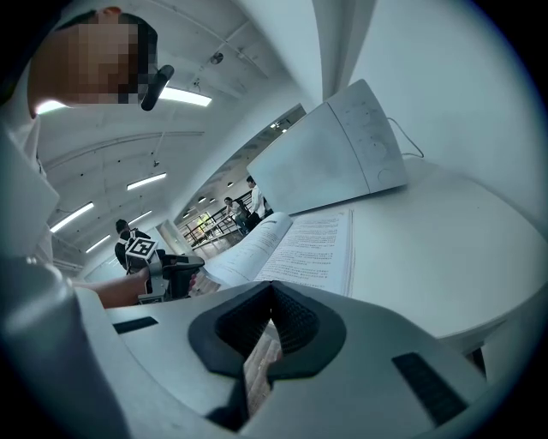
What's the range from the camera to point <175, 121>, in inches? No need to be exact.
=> 86 inches
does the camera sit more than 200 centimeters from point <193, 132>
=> yes
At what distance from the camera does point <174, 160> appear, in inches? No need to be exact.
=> 149 inches
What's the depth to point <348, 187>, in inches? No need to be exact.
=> 12 inches
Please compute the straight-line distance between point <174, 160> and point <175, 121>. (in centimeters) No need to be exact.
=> 200 centimeters
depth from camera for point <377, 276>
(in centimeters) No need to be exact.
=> 13 centimeters
